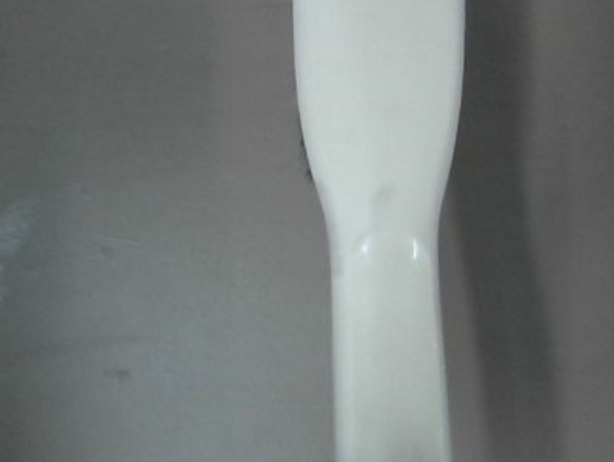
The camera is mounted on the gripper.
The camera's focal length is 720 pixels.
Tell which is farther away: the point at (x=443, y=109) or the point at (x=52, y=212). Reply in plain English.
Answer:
My answer is the point at (x=52, y=212).
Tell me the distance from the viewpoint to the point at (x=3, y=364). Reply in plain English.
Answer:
Somewhere near 276 millimetres.
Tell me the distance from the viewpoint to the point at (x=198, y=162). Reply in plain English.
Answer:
275 millimetres, roughly.
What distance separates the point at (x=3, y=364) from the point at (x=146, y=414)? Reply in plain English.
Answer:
Best guess: 57 millimetres.
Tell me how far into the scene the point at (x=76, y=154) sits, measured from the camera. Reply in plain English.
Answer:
277 millimetres, roughly.
